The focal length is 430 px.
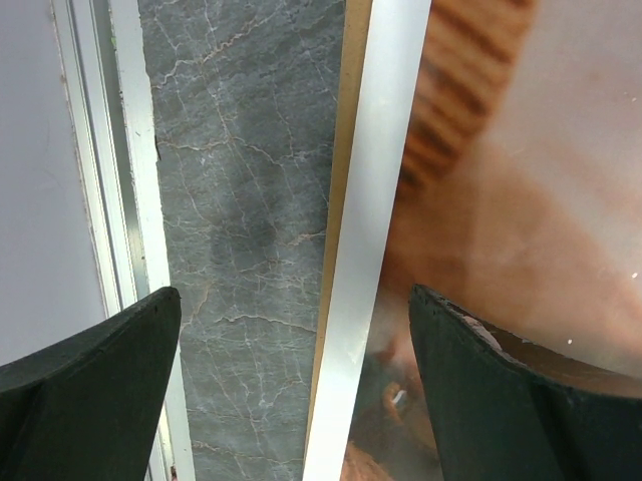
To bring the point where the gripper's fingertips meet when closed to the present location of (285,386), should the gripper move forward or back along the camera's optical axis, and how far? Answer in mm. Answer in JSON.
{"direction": "forward", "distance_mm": 35}

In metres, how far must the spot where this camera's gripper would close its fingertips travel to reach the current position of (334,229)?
0.03

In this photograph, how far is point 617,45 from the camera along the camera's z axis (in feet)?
0.38

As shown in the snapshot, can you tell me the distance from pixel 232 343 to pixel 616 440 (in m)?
0.15

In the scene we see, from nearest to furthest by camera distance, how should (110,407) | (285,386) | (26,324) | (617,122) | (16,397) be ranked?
1. (16,397)
2. (110,407)
3. (617,122)
4. (285,386)
5. (26,324)

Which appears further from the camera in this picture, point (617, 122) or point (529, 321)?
point (529, 321)

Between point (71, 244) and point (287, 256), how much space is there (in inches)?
5.75

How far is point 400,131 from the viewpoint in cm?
13.6

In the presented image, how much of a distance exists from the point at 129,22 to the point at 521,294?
0.17m

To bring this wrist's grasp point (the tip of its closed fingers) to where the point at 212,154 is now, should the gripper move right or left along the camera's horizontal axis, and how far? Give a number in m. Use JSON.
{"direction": "left", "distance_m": 0.030}

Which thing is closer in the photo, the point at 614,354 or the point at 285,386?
the point at 614,354

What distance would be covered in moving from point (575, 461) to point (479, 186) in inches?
3.45

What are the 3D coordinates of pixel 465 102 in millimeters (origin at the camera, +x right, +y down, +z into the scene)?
(42, -40, 129)

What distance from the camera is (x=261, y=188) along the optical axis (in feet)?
0.52

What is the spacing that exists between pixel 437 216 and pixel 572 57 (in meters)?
0.06

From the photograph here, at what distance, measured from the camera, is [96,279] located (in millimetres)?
256

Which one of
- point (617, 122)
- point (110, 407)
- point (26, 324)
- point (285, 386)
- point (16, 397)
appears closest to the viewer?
point (16, 397)

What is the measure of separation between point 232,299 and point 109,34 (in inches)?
4.58

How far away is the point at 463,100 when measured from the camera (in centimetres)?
12.9

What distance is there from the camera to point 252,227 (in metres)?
0.16

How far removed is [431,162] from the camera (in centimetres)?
13.7

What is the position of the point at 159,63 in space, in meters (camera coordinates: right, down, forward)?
(-0.057, -0.063, 0.151)

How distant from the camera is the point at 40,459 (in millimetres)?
66

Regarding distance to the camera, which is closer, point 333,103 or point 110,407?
point 110,407

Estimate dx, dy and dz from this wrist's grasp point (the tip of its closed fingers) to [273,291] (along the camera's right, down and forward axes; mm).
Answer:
(-9, 1, 21)

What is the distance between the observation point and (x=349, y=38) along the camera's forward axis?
13.1 centimetres

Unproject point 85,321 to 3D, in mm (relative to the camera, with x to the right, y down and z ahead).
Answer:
(-141, 48, 251)
